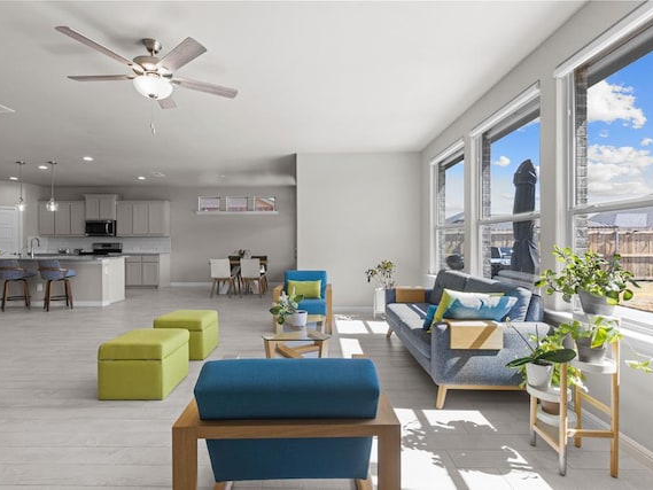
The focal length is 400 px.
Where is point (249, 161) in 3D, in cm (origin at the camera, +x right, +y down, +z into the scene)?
(-149, -162, 764)

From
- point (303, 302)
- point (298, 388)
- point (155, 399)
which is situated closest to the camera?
point (298, 388)

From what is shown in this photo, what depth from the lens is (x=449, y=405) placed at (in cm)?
295

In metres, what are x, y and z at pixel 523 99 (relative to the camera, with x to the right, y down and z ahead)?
(1.78, -1.32, 3.63)

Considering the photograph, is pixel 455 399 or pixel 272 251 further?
pixel 272 251

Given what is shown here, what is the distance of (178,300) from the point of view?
8291 millimetres

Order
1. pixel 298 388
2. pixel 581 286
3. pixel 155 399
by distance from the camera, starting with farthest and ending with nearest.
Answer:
pixel 155 399 → pixel 581 286 → pixel 298 388

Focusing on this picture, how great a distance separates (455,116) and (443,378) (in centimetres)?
352

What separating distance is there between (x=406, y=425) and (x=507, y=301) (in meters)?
1.22

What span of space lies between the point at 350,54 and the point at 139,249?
952 centimetres

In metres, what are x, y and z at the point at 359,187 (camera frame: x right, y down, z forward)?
(0.57, -0.99, 6.86)

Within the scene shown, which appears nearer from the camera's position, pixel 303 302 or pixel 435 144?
pixel 303 302

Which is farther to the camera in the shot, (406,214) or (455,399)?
(406,214)

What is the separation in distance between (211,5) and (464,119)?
3.45 m

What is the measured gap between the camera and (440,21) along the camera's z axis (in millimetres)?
2851

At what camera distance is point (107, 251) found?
1058cm

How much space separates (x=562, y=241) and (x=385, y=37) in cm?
209

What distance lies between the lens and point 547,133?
322 centimetres

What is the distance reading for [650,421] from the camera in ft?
7.34

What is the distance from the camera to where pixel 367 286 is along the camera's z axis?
6.86 meters

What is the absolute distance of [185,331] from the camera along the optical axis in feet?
11.7

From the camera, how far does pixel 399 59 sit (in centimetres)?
342

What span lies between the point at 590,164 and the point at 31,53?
4.47 m
